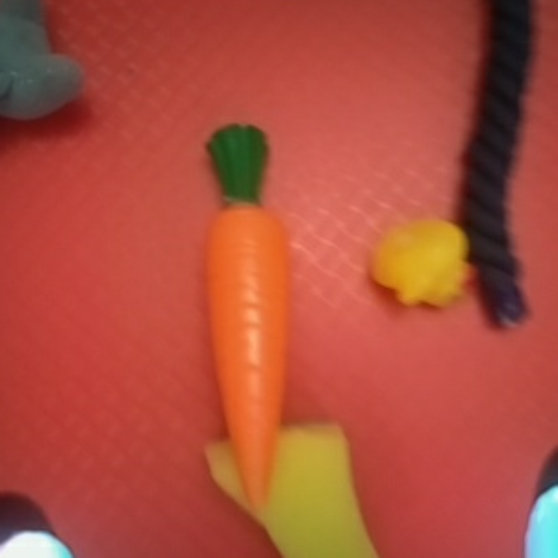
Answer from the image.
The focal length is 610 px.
(1) From this photo, how wide is the carrot? [centimetres]
Solution: 2.4
(2) What's the distance from my viewpoint to the small yellow rubber duck? [centimetres]
Solution: 20.2
(3) Actual length of the carrot, please. [centimetres]
Solution: 12.7
(4) Determine the physical width of the small yellow rubber duck. [centimetres]
Solution: 3.1
